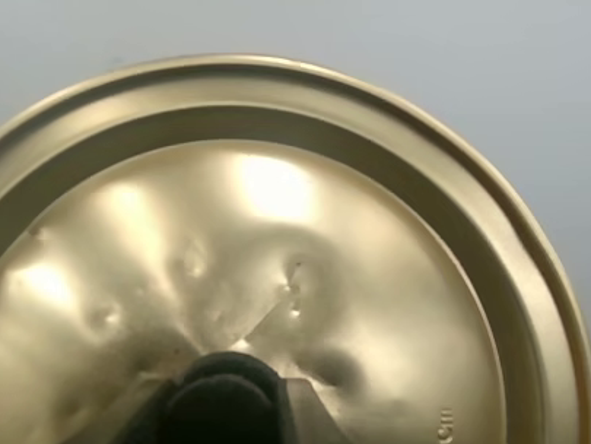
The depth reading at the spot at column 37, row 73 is 388 mm.
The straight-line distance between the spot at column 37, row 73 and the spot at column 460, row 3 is 306 mm.
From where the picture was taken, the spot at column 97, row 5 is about 393 mm away.
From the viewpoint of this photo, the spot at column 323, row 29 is 415 mm away.
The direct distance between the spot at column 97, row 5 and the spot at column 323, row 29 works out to 157 mm.
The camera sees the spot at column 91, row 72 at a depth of 391 mm.
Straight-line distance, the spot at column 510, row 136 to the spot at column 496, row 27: 82 mm.
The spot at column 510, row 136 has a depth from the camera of 443 mm.
